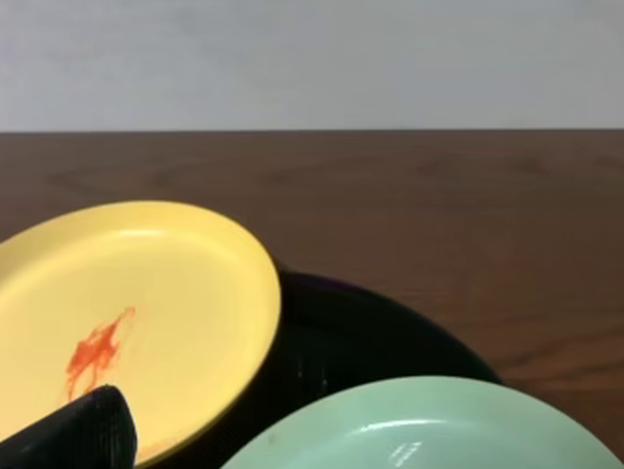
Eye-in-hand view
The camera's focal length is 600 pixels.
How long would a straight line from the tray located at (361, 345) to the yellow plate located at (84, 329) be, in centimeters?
15.2 centimeters.
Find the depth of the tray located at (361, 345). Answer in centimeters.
33.2 centimeters.
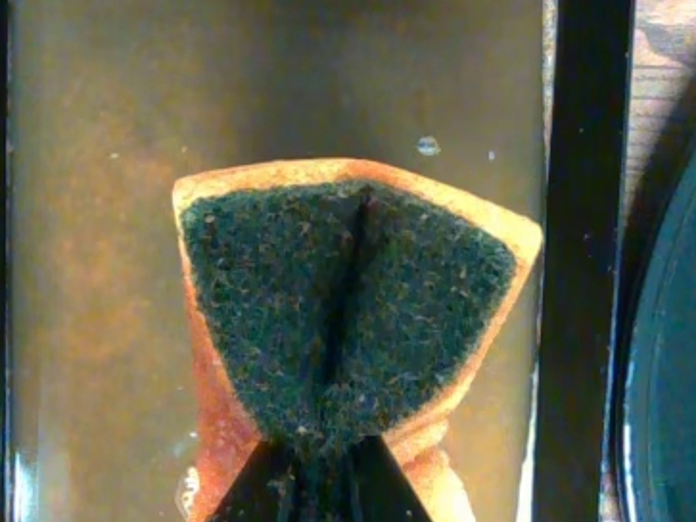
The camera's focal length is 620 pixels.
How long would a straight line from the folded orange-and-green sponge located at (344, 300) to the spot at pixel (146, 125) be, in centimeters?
13.1 centimeters.
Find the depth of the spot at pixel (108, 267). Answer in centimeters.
19.7 centimeters.
